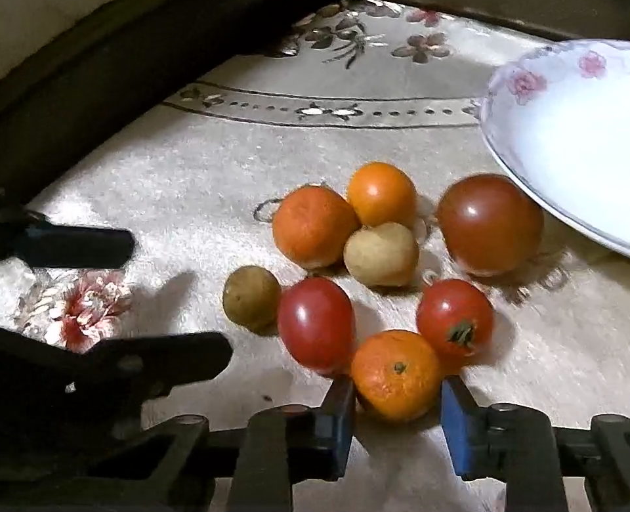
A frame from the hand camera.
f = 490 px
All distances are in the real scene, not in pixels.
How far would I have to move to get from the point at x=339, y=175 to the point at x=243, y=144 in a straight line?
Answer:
The distance from the point at x=339, y=175 to the point at x=243, y=144 is 0.071 m.
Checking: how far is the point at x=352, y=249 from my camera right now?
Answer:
From the viewpoint of this photo, the point at x=352, y=249 is 0.194 m away.
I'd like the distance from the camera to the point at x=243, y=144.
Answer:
From where the picture was taken, the point at x=243, y=144 is about 0.286 m away.
